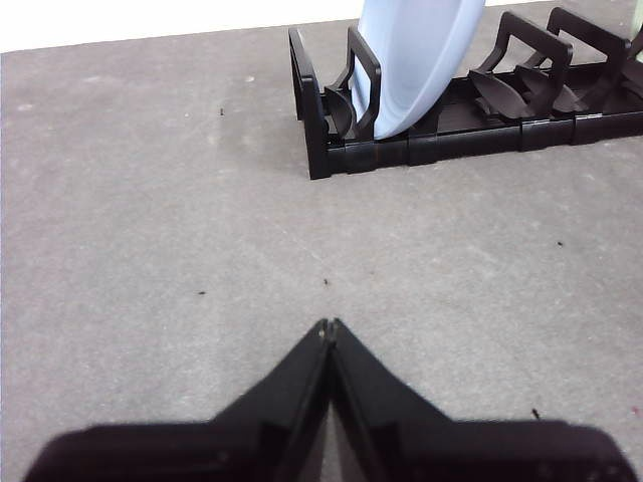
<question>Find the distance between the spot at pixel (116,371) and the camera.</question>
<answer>229 mm.</answer>
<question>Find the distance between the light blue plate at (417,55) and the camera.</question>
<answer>355 mm.</answer>
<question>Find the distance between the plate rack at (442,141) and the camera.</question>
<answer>354 mm.</answer>
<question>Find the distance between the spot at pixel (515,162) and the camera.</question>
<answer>355 mm.</answer>
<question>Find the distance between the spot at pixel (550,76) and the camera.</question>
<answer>357 mm.</answer>
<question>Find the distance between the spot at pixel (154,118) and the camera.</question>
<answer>450 mm.</answer>
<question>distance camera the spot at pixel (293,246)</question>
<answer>294 mm.</answer>
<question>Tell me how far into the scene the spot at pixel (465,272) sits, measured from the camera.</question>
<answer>268 mm.</answer>
